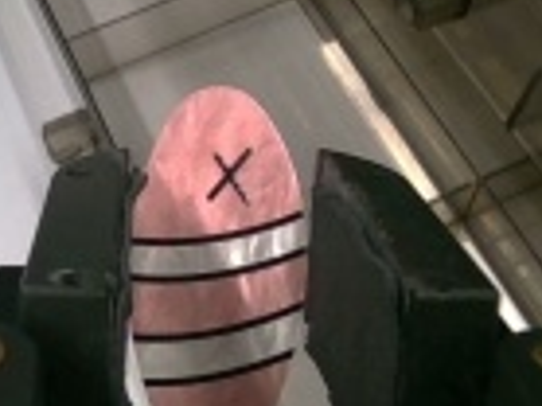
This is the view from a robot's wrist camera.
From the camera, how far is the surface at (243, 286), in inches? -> 3.6
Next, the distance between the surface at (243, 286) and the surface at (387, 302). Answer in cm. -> 2.1
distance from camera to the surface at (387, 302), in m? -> 0.075
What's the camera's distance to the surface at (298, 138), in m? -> 0.202
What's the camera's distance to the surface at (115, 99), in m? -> 0.205
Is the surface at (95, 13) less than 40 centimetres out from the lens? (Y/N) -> Y
